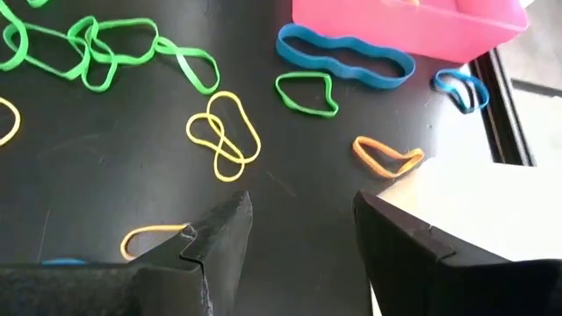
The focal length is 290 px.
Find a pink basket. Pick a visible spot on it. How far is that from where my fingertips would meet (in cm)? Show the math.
Where the fingertips would meet: at (307, 205), depth ~ 10.9 cm
Pink basket: at (450, 30), depth ~ 30.4 cm
Forward = object depth - fingertip depth = 30.4 - 10.9 = 19.5 cm
Right of the fingertips ~ 17.2 cm
Down from the fingertips ~ -15.4 cm
Straight-line distance = sqrt(forward**2 + right**2 + down**2) = sqrt(19.5**2 + 17.2**2 + (-15.4)**2) = 30.2 cm
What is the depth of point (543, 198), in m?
0.23
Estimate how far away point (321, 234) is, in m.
0.24
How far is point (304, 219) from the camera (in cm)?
24.2
